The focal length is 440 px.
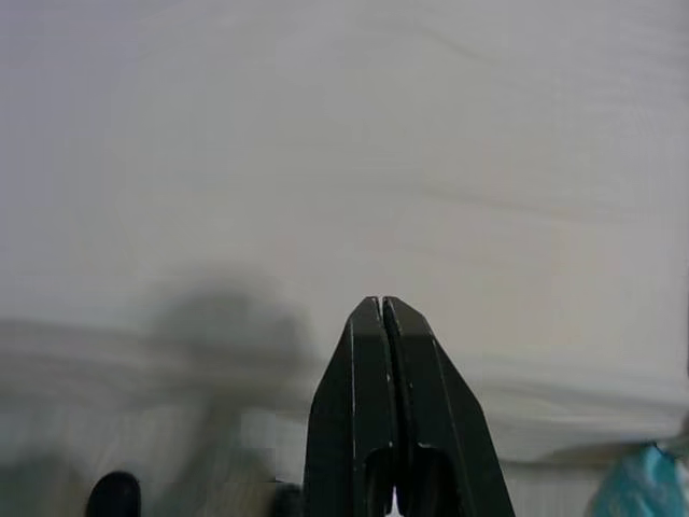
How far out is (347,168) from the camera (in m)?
0.31

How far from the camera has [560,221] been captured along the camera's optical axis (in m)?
0.31

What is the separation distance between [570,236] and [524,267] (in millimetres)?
45

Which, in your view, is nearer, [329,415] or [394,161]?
[329,415]

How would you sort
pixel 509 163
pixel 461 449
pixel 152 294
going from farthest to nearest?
1. pixel 509 163
2. pixel 152 294
3. pixel 461 449

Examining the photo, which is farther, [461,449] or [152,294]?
[152,294]

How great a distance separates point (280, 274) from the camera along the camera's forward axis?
27.6 cm

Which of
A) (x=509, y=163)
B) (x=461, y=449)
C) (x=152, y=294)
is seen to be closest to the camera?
(x=461, y=449)

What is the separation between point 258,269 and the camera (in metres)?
0.28

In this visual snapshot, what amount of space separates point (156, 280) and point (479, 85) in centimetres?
28.9

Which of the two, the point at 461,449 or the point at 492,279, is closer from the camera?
the point at 461,449

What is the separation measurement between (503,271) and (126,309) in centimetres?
24.1

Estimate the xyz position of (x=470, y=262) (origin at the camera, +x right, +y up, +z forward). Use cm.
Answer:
(8.4, -0.6, 28.7)

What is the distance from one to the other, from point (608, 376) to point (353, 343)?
0.827 feet

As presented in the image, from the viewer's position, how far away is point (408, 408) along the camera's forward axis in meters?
0.07

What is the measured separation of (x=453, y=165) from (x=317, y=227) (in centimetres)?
11.4

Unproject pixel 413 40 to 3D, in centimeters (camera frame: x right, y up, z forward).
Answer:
(6.0, 18.2, 37.0)

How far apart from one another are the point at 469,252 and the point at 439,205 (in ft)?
0.13

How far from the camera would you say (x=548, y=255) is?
11.57 inches

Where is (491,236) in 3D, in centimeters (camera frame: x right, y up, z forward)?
(10.1, 1.2, 29.7)

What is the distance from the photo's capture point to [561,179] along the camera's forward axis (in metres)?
0.32

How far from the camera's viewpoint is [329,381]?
81 mm

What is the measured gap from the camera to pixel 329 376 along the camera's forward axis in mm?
82
